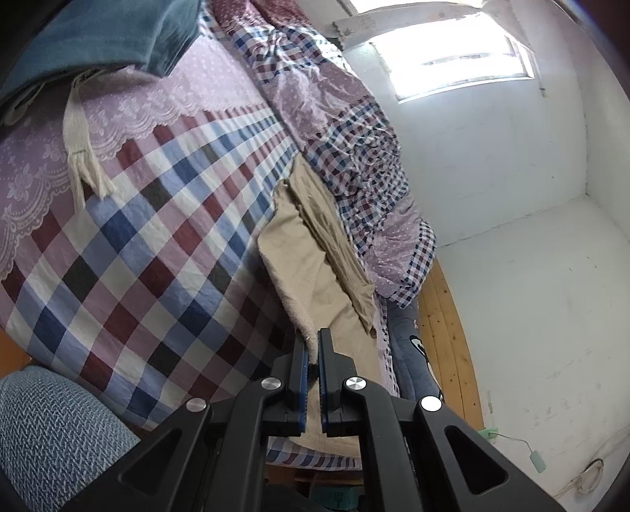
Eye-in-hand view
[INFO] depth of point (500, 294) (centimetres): 124
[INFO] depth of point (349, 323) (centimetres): 55
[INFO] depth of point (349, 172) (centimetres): 83
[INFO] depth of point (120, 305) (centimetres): 15
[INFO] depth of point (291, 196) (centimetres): 45
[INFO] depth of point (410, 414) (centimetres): 6
